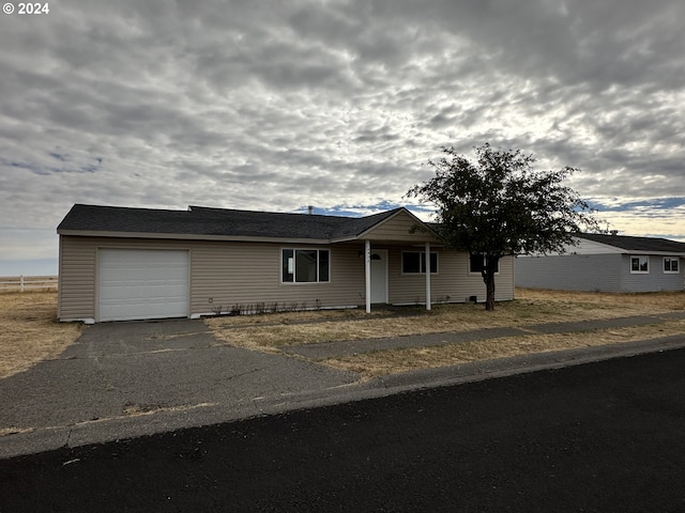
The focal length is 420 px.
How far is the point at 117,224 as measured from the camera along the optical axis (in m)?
12.5

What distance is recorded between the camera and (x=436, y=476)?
3.28 m

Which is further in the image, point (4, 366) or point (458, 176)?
point (458, 176)

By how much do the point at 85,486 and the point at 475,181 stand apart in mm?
12977

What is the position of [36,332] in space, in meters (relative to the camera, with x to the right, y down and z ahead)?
(-7.16, 1.79, 9.86)

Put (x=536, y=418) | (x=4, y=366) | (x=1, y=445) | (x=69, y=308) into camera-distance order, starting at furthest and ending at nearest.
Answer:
(x=69, y=308)
(x=4, y=366)
(x=536, y=418)
(x=1, y=445)

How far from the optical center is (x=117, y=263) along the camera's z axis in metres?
12.5

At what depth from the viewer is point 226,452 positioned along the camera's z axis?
12.2ft

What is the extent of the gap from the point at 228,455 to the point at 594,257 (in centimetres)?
2817

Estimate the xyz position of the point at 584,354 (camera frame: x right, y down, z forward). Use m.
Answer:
(4.59, 1.85, 7.95)

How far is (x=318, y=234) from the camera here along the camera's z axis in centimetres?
1541

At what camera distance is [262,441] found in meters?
3.94

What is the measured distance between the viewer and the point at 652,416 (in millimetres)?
4637

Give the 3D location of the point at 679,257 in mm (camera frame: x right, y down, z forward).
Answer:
(22527, 36, 28141)

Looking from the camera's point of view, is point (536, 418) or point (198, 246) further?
point (198, 246)

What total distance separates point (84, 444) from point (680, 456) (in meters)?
5.30

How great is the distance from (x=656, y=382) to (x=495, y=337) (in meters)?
3.54

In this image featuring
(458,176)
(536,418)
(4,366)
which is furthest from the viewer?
(458,176)

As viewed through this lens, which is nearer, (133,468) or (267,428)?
(133,468)

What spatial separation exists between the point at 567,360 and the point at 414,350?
8.82 ft

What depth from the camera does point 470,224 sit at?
1363cm

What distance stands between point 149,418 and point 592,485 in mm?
4155

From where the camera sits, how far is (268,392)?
5348mm
